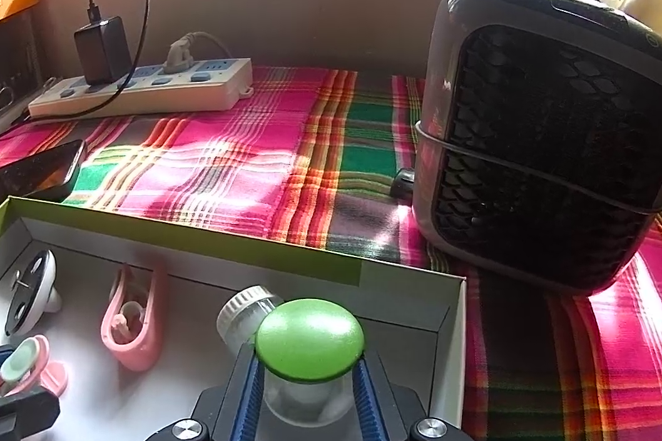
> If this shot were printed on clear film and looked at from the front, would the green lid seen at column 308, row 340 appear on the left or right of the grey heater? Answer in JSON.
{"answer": "left"}
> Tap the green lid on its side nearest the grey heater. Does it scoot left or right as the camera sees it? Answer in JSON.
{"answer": "left"}
